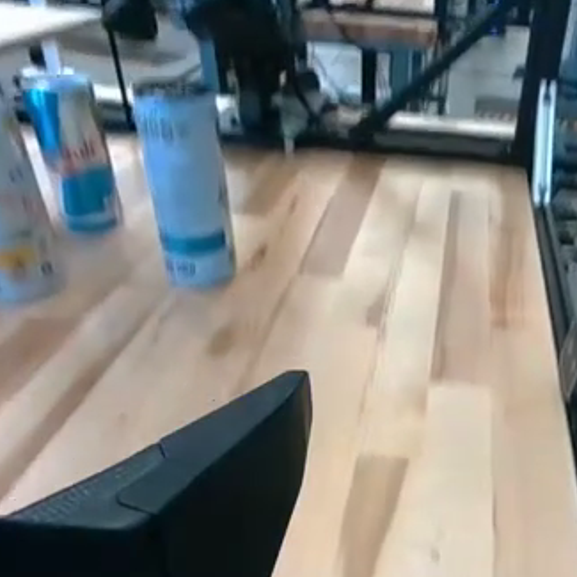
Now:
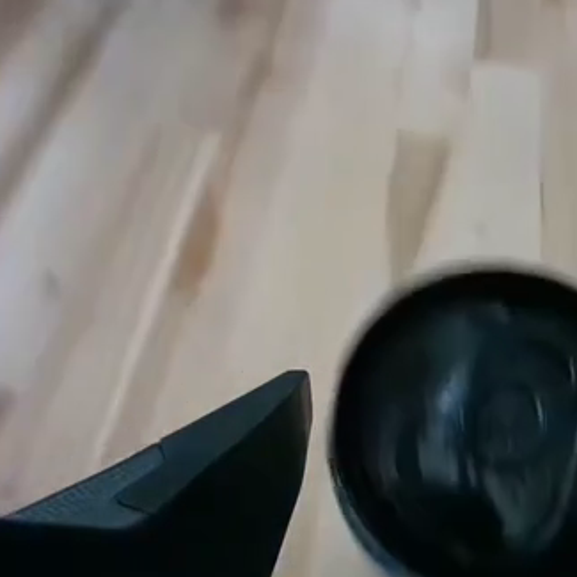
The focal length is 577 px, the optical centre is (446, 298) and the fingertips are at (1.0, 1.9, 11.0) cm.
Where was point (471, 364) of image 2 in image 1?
out of view
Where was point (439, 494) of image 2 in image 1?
out of view
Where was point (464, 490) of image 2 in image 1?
out of view
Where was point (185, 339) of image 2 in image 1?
out of view
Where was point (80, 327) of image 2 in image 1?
out of view
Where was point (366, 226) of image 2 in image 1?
[320, 555]
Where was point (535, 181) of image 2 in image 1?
[487, 496]
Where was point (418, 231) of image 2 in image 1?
[371, 561]
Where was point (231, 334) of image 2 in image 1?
out of view
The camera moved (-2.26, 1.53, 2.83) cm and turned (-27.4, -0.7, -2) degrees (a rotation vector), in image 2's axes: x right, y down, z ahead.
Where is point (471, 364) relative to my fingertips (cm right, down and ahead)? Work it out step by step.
Match in image 1: out of view, so can't triangulate
Depth ≈ 12.3 cm
Right of the camera = (x - centre x) * depth / focal length = (471 - 446) * 12.3 / 577 = 0.5 cm
Down from the camera = (y - centre y) * depth / focal length = (364 - 298) * 12.3 / 577 = 1.4 cm
Offset = (right, down, depth) - fingertips = (0.5, 1.4, 12.3) - (1.0, 1.9, 11.0) = (-0.5, -0.5, 1.3) cm
Would closing now pinch that exact spot? maybe
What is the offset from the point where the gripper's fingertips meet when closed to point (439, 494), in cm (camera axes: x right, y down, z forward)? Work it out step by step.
Match in image 1: out of view, so can't triangulate
Depth ≈ 11.3 cm
Right of the camera = (x - centre x) * depth / focal length = (439 - 446) * 11.3 / 577 = -0.1 cm
Down from the camera = (y - centre y) * depth / focal length = (494 - 298) * 11.3 / 577 = 3.8 cm
Offset = (right, down, depth) - fingertips = (-0.1, 3.8, 11.3) - (1.0, 1.9, 11.0) = (-1.1, 1.9, 0.3) cm
Would closing now pinch that exact spot? no
